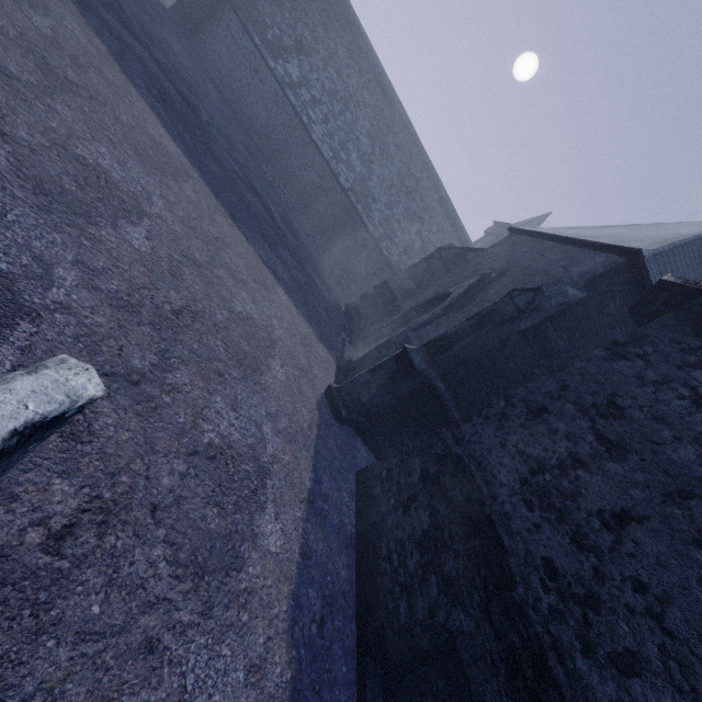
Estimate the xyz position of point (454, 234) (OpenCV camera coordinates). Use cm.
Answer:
(795, -896, 2692)

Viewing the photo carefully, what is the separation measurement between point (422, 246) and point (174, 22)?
17.8 metres

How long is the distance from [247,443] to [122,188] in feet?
15.2

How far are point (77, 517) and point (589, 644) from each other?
4.85 metres

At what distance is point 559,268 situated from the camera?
30.1 feet

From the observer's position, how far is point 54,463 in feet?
9.25

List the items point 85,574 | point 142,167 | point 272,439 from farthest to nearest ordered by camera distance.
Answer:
1. point 142,167
2. point 272,439
3. point 85,574

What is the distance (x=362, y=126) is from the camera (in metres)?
22.0

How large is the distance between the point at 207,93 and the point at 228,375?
15943 millimetres

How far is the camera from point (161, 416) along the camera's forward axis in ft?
13.1

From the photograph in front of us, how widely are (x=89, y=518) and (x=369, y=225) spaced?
20859 mm

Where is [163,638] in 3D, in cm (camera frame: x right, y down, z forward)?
(-152, 233, 285)

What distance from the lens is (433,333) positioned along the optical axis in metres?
10.2

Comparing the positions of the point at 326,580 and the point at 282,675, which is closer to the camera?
the point at 282,675

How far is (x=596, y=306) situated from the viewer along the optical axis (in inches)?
324

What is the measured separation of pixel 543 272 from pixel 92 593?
10.7 m

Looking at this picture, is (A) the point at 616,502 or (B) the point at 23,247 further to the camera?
(A) the point at 616,502

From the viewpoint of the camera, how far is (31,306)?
3.34 metres

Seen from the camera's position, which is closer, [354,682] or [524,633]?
[524,633]

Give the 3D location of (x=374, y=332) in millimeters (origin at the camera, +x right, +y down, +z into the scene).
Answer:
(862, -662, 12836)

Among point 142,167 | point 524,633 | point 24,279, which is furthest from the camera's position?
point 142,167

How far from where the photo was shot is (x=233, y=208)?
33.2 feet

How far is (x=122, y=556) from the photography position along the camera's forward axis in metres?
2.89
